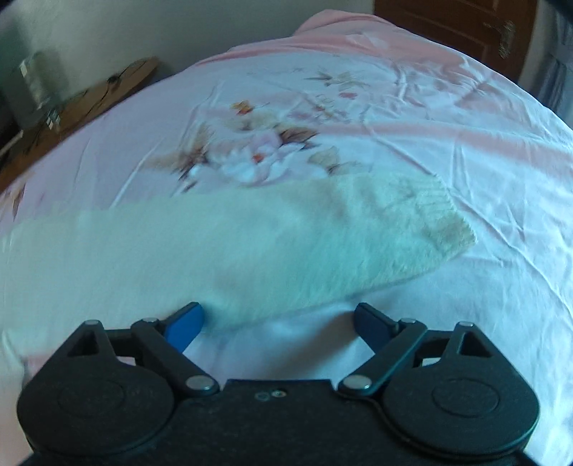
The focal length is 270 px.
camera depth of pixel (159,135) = 25.6cm
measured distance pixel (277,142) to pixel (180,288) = 15.1cm
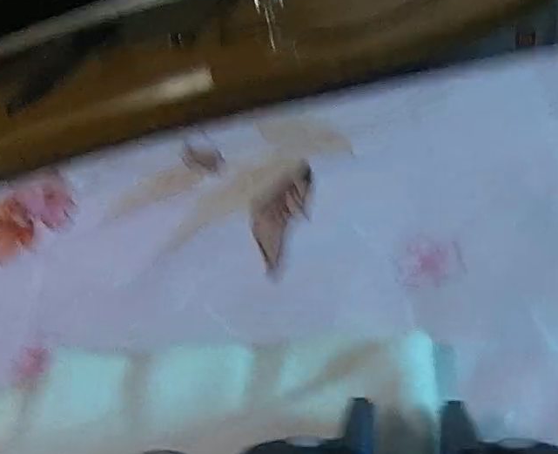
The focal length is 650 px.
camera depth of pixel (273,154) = 30.2cm
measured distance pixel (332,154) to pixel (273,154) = 2.9cm
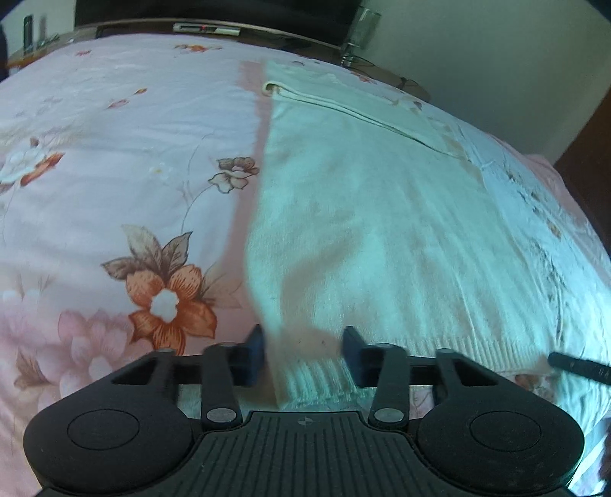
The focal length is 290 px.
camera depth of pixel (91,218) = 15.9cm
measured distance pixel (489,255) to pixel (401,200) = 12.8cm
